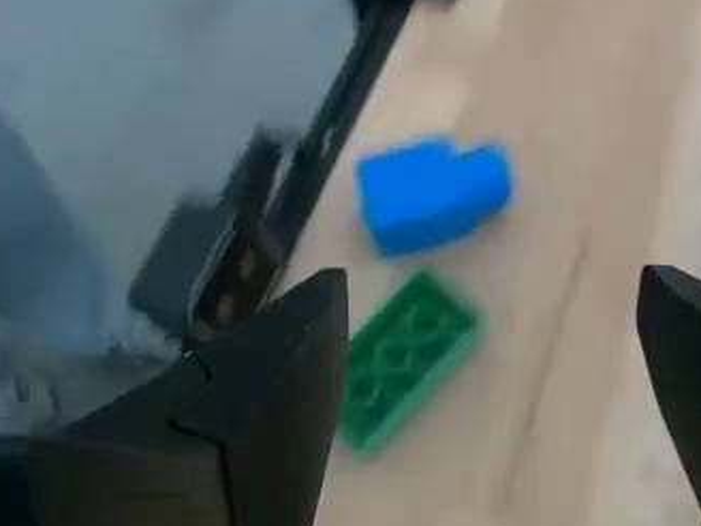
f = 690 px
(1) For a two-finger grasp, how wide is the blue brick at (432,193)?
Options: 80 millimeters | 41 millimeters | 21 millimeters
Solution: 41 millimeters
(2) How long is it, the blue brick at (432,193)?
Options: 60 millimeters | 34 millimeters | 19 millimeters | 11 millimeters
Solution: 60 millimeters
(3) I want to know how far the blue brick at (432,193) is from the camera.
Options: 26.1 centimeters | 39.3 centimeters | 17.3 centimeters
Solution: 26.1 centimeters
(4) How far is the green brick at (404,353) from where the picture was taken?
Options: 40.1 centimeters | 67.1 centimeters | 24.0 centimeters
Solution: 24.0 centimeters
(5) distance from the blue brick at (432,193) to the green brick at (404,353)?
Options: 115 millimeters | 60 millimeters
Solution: 60 millimeters
